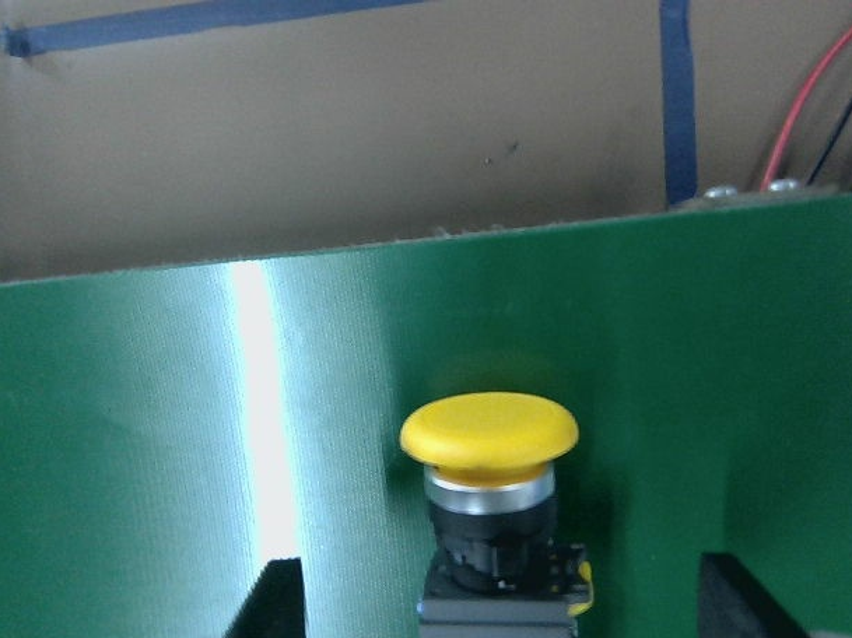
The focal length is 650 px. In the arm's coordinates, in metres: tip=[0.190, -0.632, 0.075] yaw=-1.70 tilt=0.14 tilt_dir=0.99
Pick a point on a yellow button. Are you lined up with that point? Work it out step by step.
Yellow button: pixel (484, 434)
Spot straight below the gripper: (496, 570)
Error right in the picture ≈ -0.002 m
Error up in the picture ≈ 0.036 m
Picture right, in the arm's axes = (cos(yaw), sin(yaw)) = (cos(-1.70), sin(-1.70)) = (-0.129, -0.992)
Picture up, in the arm's axes = (-sin(yaw), cos(yaw)) = (0.992, -0.129)
Move = error right · picture right + error up · picture up = -0.002 · (-0.129, -0.992) + 0.036 · (0.992, -0.129) = (0.036, -0.003) m
Goal = tip + move = (0.190, -0.632) + (0.036, -0.003) = (0.226, -0.635) m
Length of the move = √(0.036² + (-0.003)²) = 0.036 m
Lined up (within 0.02 m)? 0.036 ≥ 0.02, so no
